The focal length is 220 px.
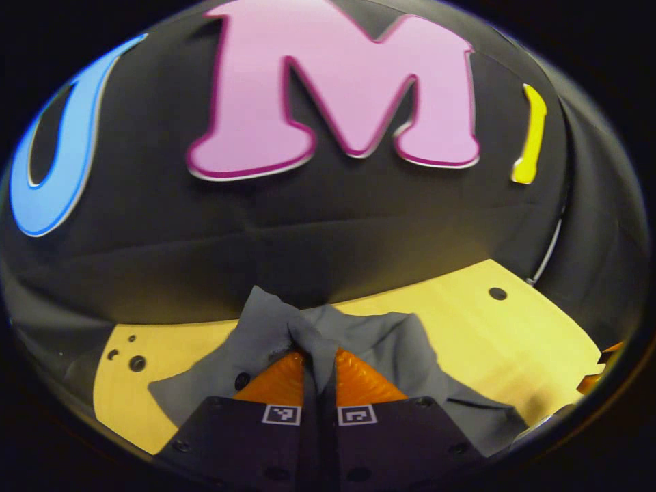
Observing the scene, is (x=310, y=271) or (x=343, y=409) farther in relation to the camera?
(x=310, y=271)

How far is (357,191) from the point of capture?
0.792ft

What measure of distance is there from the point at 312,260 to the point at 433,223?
20.4 cm

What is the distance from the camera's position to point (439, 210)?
30.7cm

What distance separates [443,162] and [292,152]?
0.20 meters

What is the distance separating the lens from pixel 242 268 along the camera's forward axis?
11.15 inches

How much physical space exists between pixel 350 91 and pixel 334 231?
0.19 meters

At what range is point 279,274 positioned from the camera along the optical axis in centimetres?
30.9

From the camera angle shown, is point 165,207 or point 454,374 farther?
point 454,374

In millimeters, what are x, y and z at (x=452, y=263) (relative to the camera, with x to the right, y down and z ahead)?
(304, 46, 471)

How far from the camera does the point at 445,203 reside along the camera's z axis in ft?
0.98

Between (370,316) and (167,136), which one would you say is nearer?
(167,136)

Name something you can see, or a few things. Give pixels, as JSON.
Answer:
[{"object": "sleeve", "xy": [267, 327]}]

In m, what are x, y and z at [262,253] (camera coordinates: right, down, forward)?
(-0.085, 0.010, 0.271)

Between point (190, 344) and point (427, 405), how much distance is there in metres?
0.47

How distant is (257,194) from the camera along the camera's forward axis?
210 millimetres

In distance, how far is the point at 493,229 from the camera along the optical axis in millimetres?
411

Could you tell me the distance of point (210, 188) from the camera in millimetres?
190
